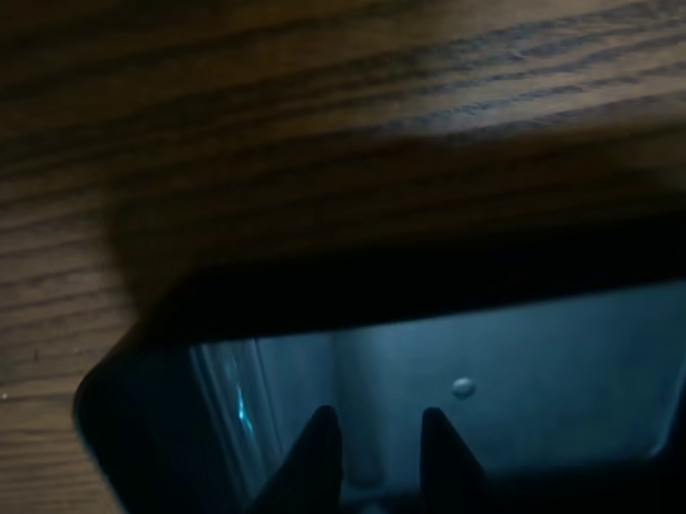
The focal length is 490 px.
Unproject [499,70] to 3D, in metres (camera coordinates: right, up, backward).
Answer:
(0.038, 0.045, -0.115)

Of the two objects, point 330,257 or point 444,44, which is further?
point 330,257

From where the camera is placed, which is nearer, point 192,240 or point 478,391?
point 192,240

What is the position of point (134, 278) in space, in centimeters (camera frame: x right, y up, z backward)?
(-5.6, -0.6, -13.7)

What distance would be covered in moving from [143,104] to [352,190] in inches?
2.06

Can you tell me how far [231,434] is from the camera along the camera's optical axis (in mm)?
155

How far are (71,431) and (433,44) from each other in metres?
0.16

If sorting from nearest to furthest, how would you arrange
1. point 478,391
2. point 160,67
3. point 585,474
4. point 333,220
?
point 160,67 < point 333,220 < point 478,391 < point 585,474

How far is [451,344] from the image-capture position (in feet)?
0.49

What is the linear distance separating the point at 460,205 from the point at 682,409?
0.393 feet

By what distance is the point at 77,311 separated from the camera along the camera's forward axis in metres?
0.14

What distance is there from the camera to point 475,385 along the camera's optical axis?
15.8 cm

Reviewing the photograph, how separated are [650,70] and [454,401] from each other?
11.2 centimetres

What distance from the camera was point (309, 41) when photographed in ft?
0.36

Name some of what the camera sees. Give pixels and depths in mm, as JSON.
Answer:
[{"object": "tray", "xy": [555, 359], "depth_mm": 154}]

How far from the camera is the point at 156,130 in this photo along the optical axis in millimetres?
117

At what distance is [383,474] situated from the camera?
17.5cm

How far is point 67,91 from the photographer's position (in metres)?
0.11
